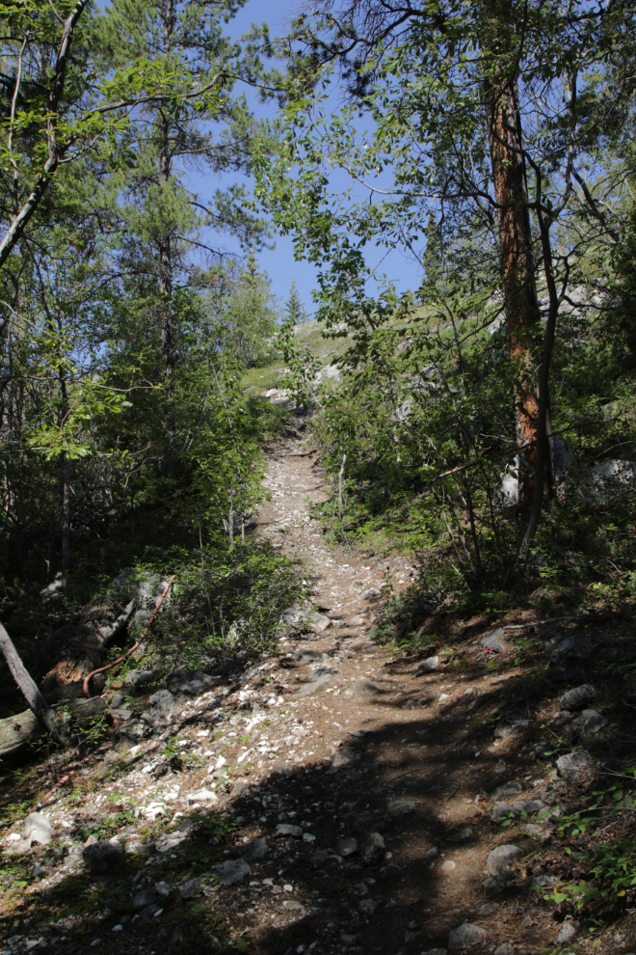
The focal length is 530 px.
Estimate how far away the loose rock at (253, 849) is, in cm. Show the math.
Endpoints: (239, 855), (267, 846)
Actual size ~ 18.6 cm
Size in pixels = sqrt((267 - 239)**2 + (855 - 846)**2) = 29 px
Distance = focal length * actual size / size in pixels = 530 * 18.6 / 29 = 339.9 cm
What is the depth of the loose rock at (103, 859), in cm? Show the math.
Endpoints: (82, 856), (120, 856)
Actual size ~ 24.6 cm
Size in pixels = 120 - 82 = 38 px
Distance = focal length * actual size / size in pixels = 530 * 24.6 / 38 = 343.1 cm
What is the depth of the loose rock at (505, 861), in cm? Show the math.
Endpoints: (487, 871), (521, 848)
Actual size ~ 18.7 cm
Size in pixels = sqrt((521 - 487)**2 + (871 - 848)**2) = 41 px
Distance = focal length * actual size / size in pixels = 530 * 18.7 / 41 = 241.7 cm
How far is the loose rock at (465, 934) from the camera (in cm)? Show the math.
Endpoints: (448, 939), (486, 930)
Actual size ~ 15.6 cm
Size in pixels = sqrt((486 - 448)**2 + (939 - 930)**2) = 39 px
Distance = focal length * actual size / size in pixels = 530 * 15.6 / 39 = 212.0 cm
